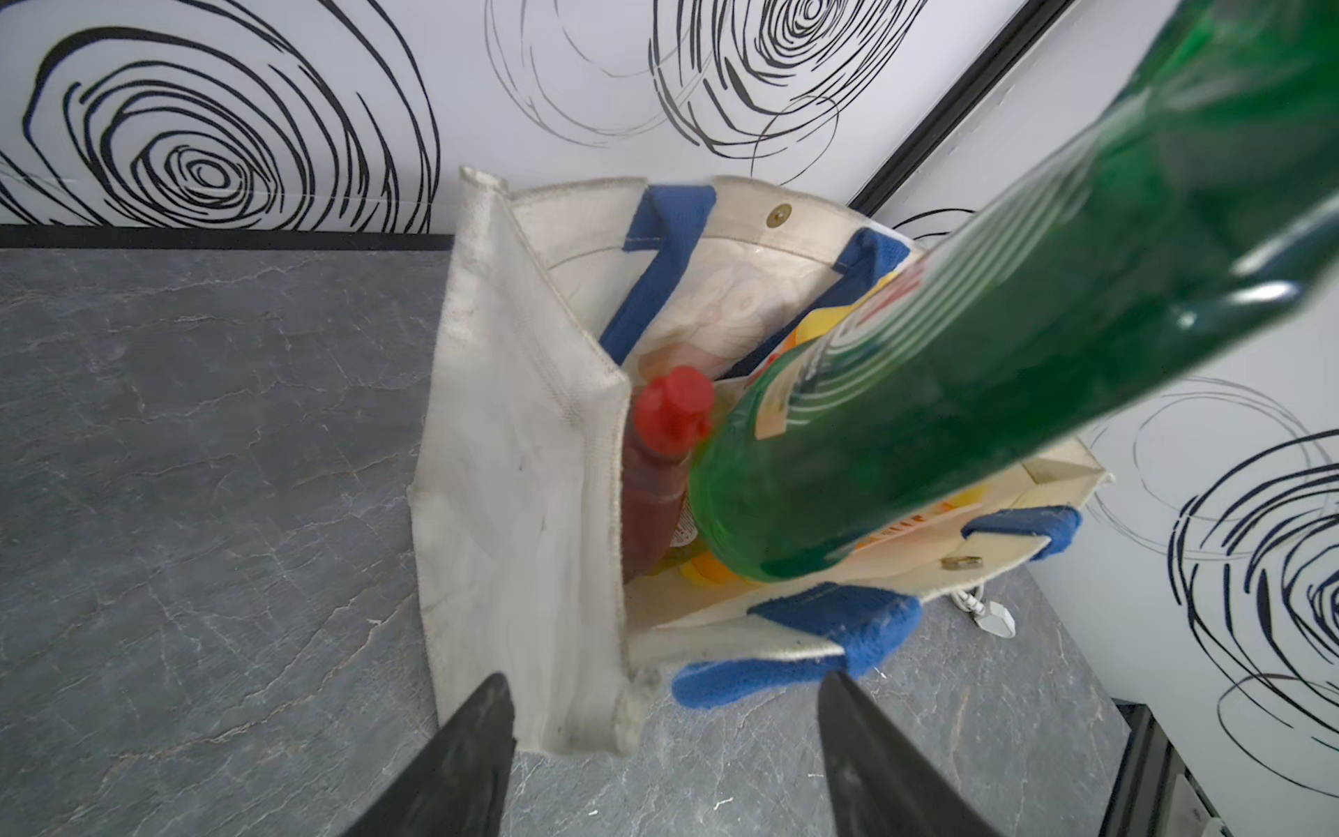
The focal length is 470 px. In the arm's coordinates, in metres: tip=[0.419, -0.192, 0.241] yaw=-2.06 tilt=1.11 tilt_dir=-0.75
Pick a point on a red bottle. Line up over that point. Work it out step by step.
Red bottle: pixel (671, 408)
Going straight down, the gripper lands at: (664, 688)
Gap right in the picture ~ 0.021 m
Gap up in the picture ~ 0.093 m
Picture right, in the arm's axes = (cos(yaw), sin(yaw)) = (cos(-2.06), sin(-2.06)) = (-0.470, -0.883)
Picture up, in the arm's axes = (-sin(yaw), cos(yaw)) = (0.883, -0.470)
Move = gap right * picture right + gap up * picture up = 0.021 * (-0.470, -0.883) + 0.093 * (0.883, -0.470) = (0.072, -0.062) m
Goal = tip + move = (0.419, -0.192) + (0.072, -0.062) = (0.491, -0.254) m
Distance to move = sqrt(0.072**2 + (-0.062)**2) = 0.095 m
Lined up before the move (within 0.02 m)? 0.095 >= 0.02, so no
